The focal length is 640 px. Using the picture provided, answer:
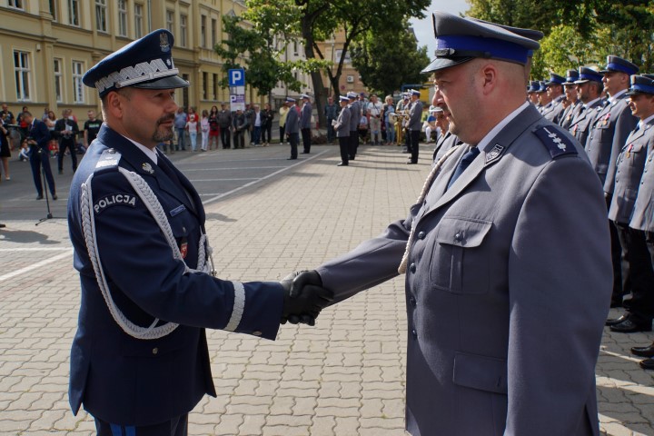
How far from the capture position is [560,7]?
22.9 meters

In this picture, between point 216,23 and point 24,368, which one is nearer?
point 24,368

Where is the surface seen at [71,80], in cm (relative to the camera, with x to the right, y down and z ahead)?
(-1222, -658, 3070)

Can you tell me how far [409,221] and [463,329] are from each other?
2.83 feet

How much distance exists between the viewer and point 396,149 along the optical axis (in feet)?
85.2

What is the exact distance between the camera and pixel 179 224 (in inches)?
99.3

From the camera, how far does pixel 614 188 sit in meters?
6.12

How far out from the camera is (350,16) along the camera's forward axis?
3859 cm

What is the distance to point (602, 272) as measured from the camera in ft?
6.07

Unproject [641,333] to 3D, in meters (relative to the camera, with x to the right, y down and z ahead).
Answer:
(2.76, 1.02, 5.64)

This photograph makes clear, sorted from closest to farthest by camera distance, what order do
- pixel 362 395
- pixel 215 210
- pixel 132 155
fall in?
pixel 132 155 < pixel 362 395 < pixel 215 210

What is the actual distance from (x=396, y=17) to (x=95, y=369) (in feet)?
124

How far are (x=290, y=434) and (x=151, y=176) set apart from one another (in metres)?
2.03

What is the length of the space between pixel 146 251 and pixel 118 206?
0.19m

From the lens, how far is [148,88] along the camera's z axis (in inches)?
100

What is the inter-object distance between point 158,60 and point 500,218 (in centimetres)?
152

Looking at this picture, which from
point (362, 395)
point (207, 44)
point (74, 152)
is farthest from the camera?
point (207, 44)

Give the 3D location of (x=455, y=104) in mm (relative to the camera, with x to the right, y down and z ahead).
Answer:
(435, -383, 2174)

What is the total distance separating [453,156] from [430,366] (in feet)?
2.76

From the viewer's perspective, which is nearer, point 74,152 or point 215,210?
point 215,210

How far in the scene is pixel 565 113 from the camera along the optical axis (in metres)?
10.2

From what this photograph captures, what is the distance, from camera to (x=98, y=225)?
229cm
